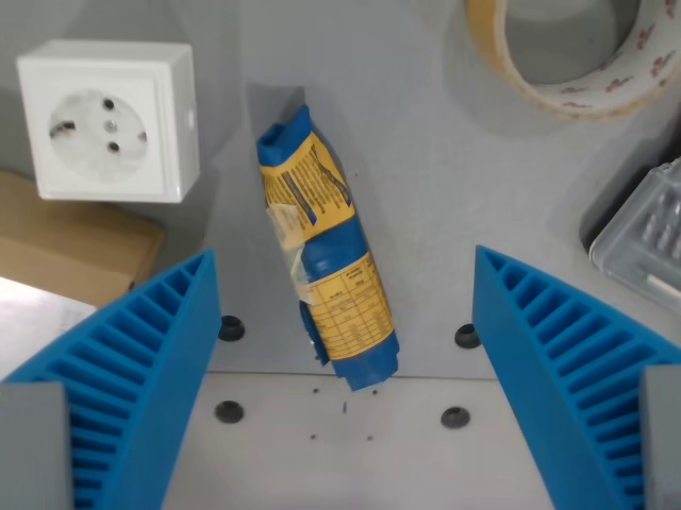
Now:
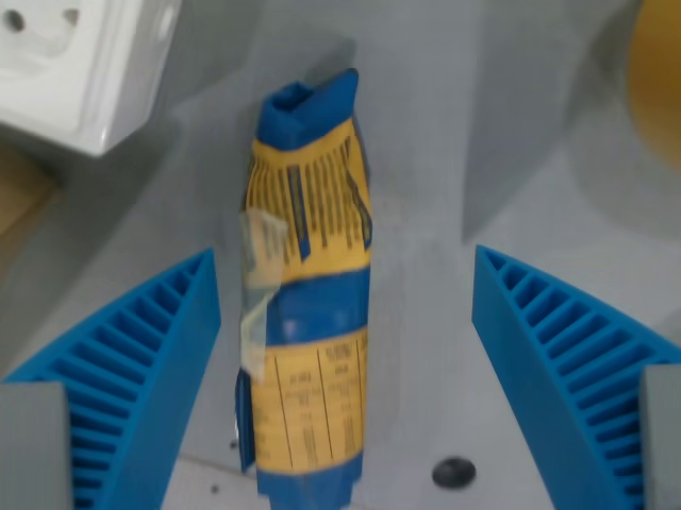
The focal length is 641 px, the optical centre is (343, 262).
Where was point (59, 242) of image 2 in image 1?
[173, 261]
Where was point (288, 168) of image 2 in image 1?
[282, 174]
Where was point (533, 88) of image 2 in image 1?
[416, 75]
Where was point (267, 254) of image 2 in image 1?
[290, 227]
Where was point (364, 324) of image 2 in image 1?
[365, 251]
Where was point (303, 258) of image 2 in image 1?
[313, 223]
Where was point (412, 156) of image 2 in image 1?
[359, 140]
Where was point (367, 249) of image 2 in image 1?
[350, 205]
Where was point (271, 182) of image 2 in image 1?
[276, 185]
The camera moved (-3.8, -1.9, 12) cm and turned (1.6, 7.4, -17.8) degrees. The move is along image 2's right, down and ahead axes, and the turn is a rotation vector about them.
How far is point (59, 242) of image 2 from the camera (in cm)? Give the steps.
In image 1: (173, 261)
Lens distortion: small
With the camera's turn undone = (173, 261) rotated by (-1.6, -7.4, 17.8) degrees = (88, 212)
Parallax in y = 212 − 242 = -30 px
Pixels from centre = 212 − 262 = -50 px
Depth = (focal length × move down − pixels from centre × move ahead) / parallax = (641 × (-1.9) − (-50) × 12) / (-30) = (-1217.9 − (-600)) / (-30) = -617.9 / (-30) = 20.6 cm
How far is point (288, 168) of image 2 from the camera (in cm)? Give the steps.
In image 1: (282, 174)
Lens distortion: small
With the camera's turn undone = (282, 174) rotated by (-1.6, -7.4, 17.8) degrees = (226, 163)
Parallax in x = 226 − 288 = -62 px
Pixels from centre = 226 − 343 = -117 px
Depth = (focal length × move right − pixels from centre × move ahead) / parallax = (641 × (-3.8) − (-117) × 12) / (-62) = (-2435.8 − (-1404)) / (-62) = -1031.8 / (-62) = 16.6 cm
